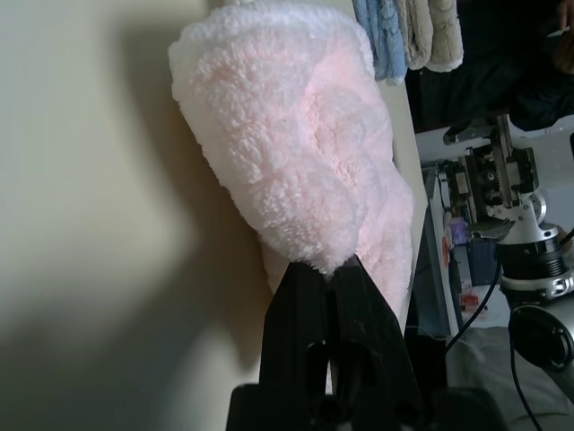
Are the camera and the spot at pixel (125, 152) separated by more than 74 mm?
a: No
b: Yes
b: Yes
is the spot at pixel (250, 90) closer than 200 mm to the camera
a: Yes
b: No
a: Yes
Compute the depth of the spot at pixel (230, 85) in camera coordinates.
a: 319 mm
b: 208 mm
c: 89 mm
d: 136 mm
c: 89 mm
